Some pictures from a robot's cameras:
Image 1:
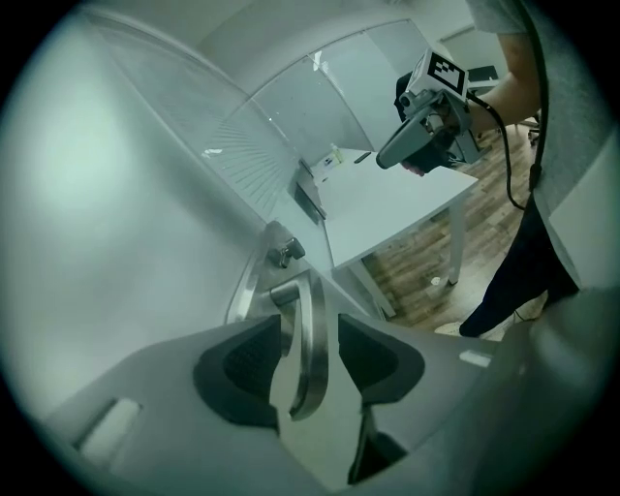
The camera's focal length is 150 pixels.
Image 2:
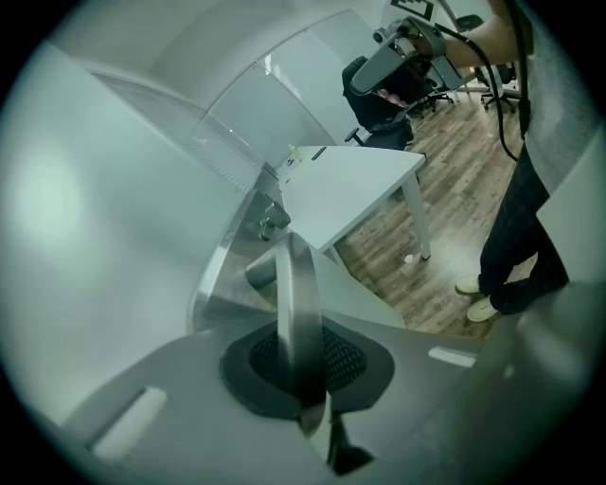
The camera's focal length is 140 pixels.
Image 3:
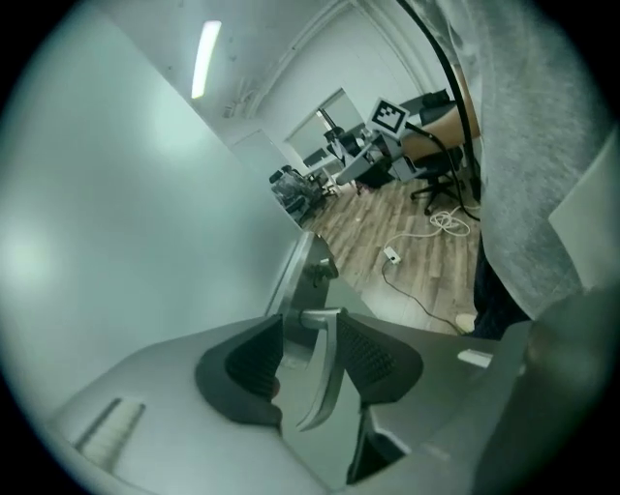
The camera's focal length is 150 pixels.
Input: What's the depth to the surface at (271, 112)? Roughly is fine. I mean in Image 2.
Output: ~1739 mm.
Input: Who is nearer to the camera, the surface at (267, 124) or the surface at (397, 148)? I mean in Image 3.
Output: The surface at (397, 148).
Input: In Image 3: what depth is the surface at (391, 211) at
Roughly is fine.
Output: ~1565 mm.
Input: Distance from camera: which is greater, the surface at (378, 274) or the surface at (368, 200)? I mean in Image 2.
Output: The surface at (378, 274).
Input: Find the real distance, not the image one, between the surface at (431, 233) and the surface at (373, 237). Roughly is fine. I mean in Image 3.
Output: ~579 mm.
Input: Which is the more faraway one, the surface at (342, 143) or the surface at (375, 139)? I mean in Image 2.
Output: The surface at (342, 143).
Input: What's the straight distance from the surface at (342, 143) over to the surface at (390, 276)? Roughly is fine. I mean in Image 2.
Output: ~2342 mm.
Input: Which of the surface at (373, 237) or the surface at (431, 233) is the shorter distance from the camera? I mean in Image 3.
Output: The surface at (431, 233).
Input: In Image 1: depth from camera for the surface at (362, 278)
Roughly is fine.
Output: ~570 mm.
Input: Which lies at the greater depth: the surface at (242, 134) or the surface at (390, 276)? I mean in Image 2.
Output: The surface at (242, 134).
